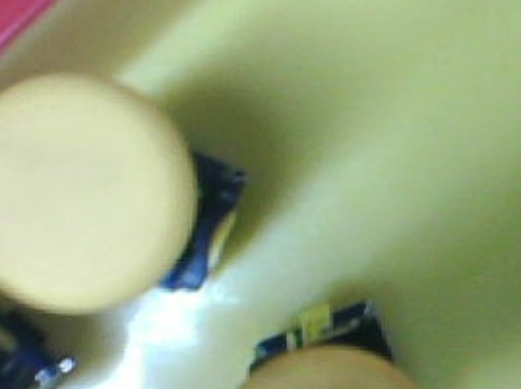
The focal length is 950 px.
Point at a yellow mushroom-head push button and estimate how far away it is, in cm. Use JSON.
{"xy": [74, 180], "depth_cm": 15.4}
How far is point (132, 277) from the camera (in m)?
0.156
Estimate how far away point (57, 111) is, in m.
0.153
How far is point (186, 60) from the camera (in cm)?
22.5
